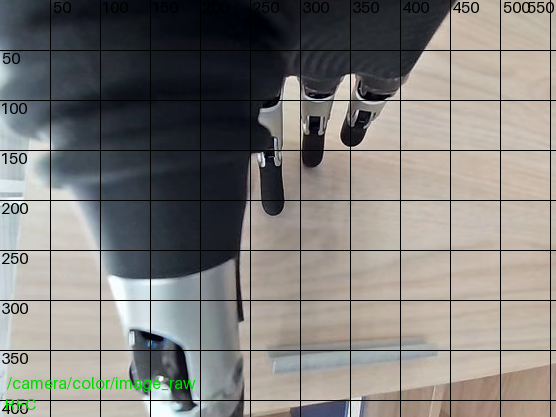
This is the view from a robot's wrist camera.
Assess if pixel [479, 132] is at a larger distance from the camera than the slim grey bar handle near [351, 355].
yes
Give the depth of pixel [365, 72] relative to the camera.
84 millimetres
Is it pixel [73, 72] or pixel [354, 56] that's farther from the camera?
pixel [354, 56]
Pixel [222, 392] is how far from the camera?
67 millimetres
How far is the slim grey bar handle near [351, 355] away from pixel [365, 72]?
214 millimetres
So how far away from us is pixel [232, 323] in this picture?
70 millimetres
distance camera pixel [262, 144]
67 millimetres
